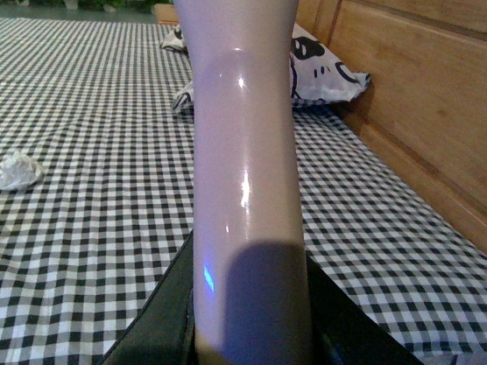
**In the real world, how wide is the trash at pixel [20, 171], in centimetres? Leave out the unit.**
4.8

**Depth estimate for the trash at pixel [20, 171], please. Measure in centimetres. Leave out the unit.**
50.1

